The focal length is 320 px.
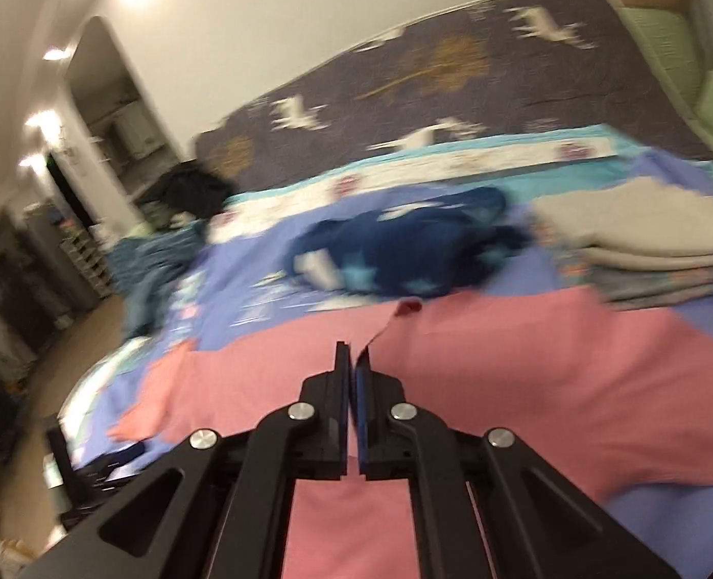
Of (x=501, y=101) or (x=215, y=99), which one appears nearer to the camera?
(x=501, y=101)

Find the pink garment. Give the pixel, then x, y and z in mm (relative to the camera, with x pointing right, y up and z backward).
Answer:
[502,395], at (110, -81, -210)

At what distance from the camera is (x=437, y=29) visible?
74.7 centimetres

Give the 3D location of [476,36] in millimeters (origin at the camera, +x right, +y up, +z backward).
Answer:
(387, 786, -694)

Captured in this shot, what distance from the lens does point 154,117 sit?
9.379 feet

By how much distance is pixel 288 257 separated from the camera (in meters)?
0.516

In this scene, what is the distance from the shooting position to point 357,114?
0.932m

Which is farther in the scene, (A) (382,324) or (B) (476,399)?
(A) (382,324)

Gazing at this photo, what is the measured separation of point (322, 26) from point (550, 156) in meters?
1.022

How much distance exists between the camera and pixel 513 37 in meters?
0.638

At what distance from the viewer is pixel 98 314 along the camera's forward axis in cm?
294.8

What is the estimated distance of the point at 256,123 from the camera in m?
1.138

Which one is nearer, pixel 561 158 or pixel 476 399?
pixel 476 399

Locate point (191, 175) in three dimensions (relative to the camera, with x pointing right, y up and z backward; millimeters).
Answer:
(-705, 479, -1146)

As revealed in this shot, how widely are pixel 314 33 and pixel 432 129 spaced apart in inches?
29.27

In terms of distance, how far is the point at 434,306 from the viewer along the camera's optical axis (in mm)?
307

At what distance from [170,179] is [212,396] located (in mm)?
1170

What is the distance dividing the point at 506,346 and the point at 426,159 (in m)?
0.573
